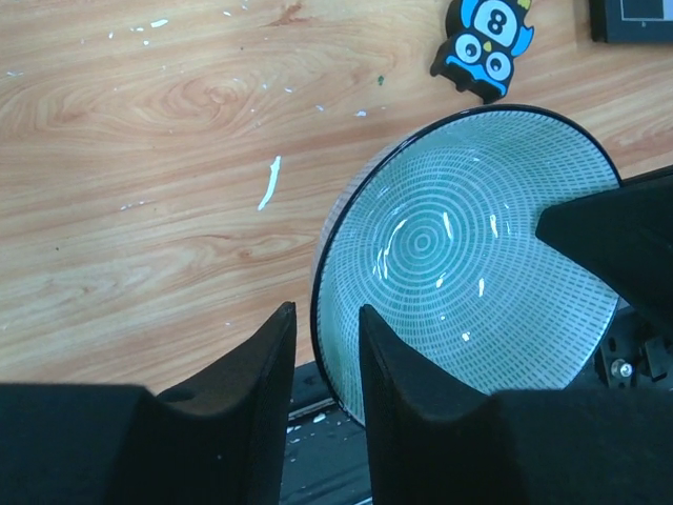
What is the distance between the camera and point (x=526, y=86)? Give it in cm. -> 31.3 centimetres
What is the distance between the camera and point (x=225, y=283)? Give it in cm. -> 26.2 centimetres
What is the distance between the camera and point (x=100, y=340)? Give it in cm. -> 24.5 centimetres
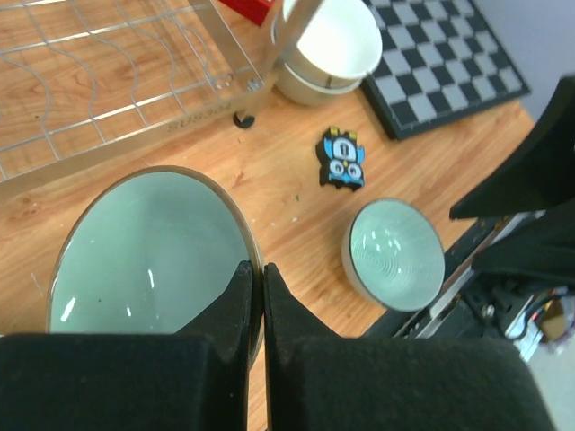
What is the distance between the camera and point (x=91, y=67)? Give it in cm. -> 37.3 centimetres
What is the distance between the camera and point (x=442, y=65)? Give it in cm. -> 57.2 centimetres
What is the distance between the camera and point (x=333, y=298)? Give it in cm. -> 40.4 centimetres
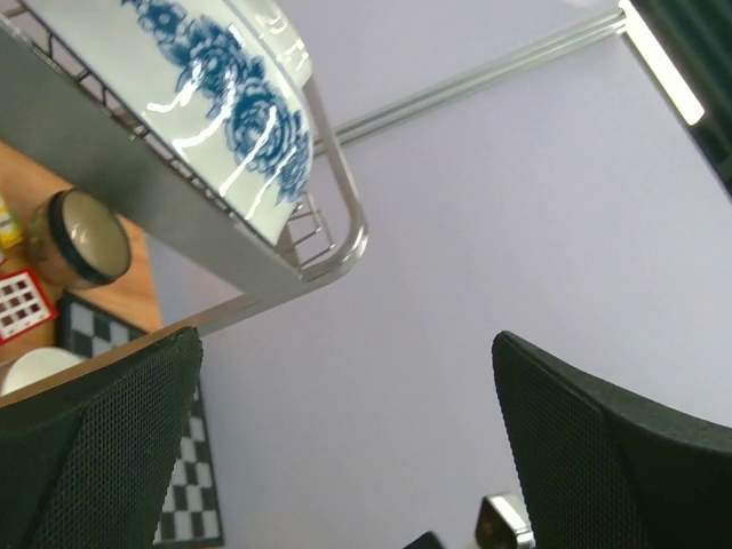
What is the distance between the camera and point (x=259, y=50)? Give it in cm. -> 14.6 centimetres
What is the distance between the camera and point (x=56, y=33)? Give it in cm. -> 11.6 centimetres
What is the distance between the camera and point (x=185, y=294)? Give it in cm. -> 91.0 centimetres
